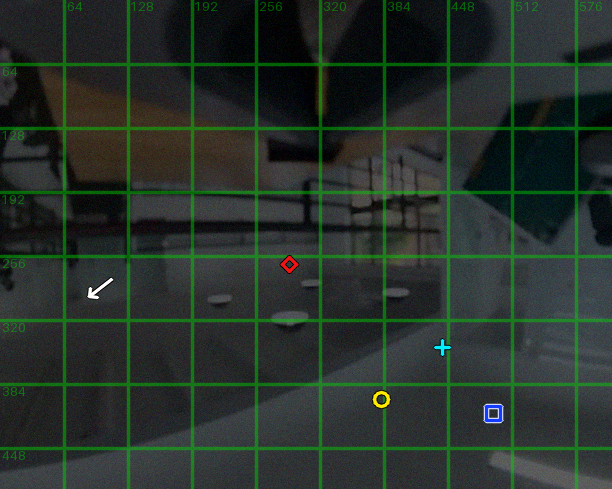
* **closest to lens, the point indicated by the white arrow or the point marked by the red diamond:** point indicated by the white arrow
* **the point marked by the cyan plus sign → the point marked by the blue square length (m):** 1.2
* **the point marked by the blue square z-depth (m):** 2.6
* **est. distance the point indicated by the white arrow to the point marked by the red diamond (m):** 5.7
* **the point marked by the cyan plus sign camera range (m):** 3.2
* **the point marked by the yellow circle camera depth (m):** 2.5
